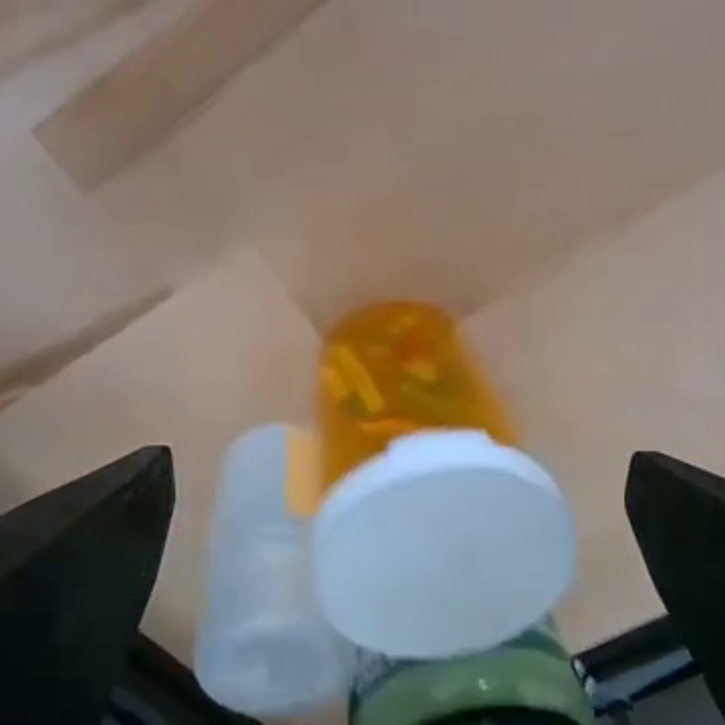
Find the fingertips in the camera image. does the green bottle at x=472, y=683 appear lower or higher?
Lower.

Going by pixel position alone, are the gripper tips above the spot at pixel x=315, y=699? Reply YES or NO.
YES.

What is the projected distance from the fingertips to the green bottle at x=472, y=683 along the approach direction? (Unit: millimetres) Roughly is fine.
9 millimeters.

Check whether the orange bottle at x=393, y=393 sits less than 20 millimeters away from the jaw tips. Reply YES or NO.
NO.

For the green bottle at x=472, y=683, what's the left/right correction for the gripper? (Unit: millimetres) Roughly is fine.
15 millimeters to the right.

